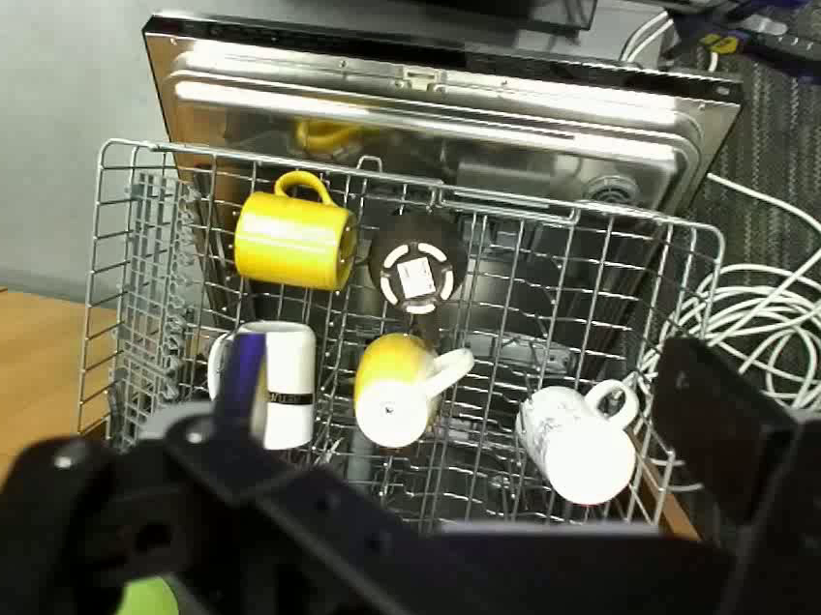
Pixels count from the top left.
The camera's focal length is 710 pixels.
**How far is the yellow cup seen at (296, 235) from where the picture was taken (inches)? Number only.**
26.5

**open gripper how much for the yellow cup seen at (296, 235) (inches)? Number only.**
4.5

